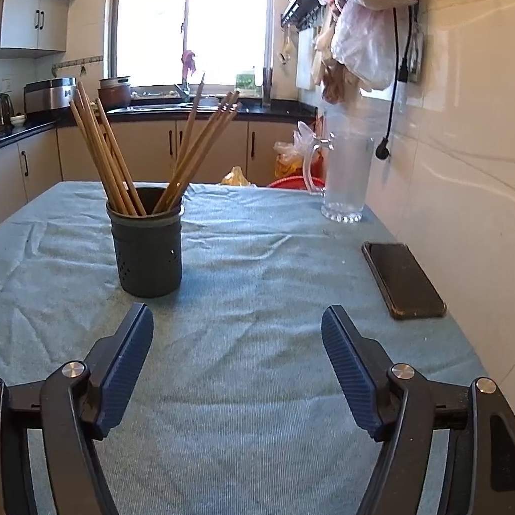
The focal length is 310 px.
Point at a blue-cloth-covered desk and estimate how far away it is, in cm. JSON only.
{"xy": [242, 408], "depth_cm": 20.9}
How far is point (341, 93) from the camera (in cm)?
102.4
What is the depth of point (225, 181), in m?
0.942
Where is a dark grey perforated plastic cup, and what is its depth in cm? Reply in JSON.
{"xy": [147, 252], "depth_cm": 29.7}
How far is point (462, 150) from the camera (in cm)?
41.7
